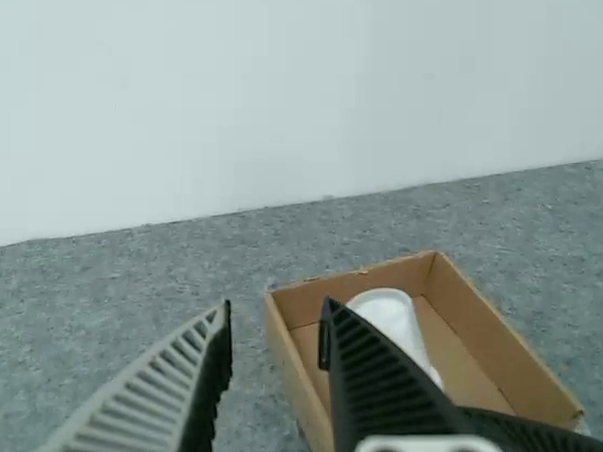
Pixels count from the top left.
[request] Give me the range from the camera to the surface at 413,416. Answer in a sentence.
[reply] The estimated depth of the surface at 413,416 from the camera is 86 millimeters.
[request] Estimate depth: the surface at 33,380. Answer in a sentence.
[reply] From where the picture was taken, the surface at 33,380 is about 322 millimeters away.
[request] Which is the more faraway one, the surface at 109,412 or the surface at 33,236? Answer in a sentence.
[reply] For the surface at 109,412 versus the surface at 33,236, the deeper object is the surface at 33,236.
